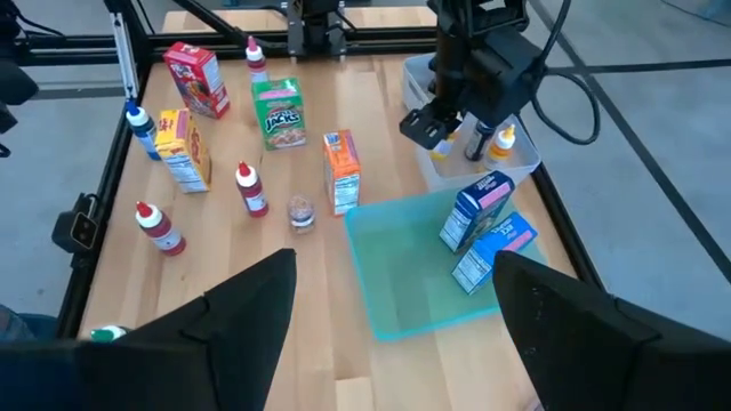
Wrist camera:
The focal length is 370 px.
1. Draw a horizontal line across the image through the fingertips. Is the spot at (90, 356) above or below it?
Below.
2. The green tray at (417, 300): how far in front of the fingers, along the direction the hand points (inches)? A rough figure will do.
About 14 in.
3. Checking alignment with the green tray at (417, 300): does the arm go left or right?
Right.
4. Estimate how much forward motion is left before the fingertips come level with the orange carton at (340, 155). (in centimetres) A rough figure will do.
About 41 cm.
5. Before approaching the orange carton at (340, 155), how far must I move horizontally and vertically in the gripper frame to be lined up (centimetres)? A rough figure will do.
Left 4 cm / down 6 cm.
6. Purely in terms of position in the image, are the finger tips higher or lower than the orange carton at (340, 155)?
Lower.
